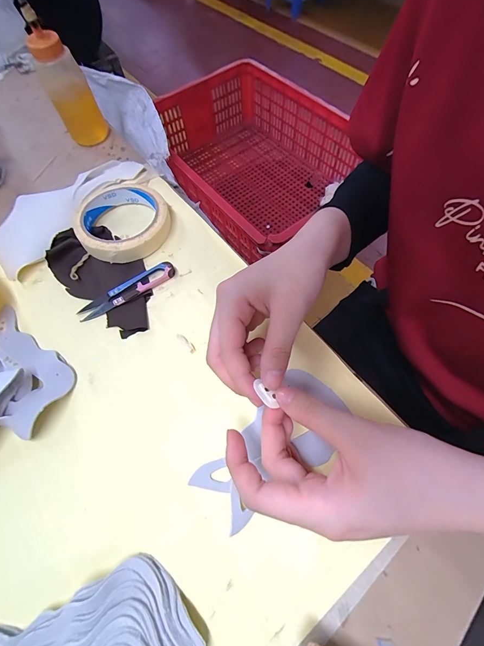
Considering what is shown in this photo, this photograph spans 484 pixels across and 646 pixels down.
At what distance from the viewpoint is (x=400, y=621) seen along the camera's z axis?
0.662 feet

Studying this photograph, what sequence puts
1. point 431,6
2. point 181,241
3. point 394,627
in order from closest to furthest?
point 431,6, point 394,627, point 181,241

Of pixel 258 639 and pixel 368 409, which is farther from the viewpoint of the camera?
pixel 368 409

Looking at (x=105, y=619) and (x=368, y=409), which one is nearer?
(x=105, y=619)

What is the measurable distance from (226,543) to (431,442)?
155 millimetres

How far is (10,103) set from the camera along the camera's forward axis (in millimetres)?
461

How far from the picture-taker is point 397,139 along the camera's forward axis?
23.9cm

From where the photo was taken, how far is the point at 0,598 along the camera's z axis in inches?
8.48

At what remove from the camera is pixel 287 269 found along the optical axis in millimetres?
212

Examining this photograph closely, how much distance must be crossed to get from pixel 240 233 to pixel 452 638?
0.65 meters

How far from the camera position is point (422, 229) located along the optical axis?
253 mm

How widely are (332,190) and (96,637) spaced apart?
931 millimetres

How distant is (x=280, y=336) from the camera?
20.2 centimetres

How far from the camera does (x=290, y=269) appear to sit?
212 mm

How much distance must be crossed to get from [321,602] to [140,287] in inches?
11.25

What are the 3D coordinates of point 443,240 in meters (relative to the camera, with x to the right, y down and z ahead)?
(0.160, -0.066, 0.239)

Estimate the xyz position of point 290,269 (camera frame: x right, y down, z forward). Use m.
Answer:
(0.034, -0.038, 0.213)

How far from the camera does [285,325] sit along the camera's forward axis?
0.666ft

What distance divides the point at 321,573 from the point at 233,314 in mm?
185

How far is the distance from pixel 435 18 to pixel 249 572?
373mm

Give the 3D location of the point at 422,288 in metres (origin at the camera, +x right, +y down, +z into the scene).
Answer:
(0.160, -0.032, 0.270)

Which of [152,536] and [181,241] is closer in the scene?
[152,536]

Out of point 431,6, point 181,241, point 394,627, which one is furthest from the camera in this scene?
point 181,241
